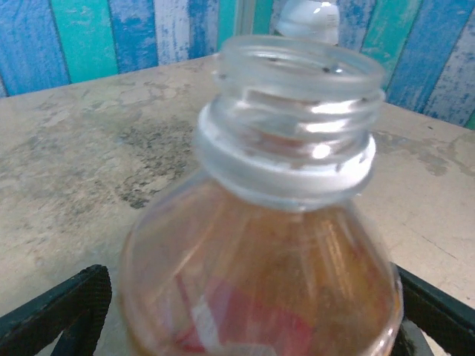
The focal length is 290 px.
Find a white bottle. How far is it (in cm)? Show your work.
Pixel: (306, 18)
Edges: (279, 18), (338, 22)
Apparent size = sqrt((338 - 279)**2 + (22 - 18)**2) = 59 px
Actual size ~ 4.6 cm
Distance = focal length * actual size / apparent size = 290 * 4.6 / 59 = 22.6 cm
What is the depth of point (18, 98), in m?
0.422
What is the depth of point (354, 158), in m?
0.350
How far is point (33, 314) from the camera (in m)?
0.063
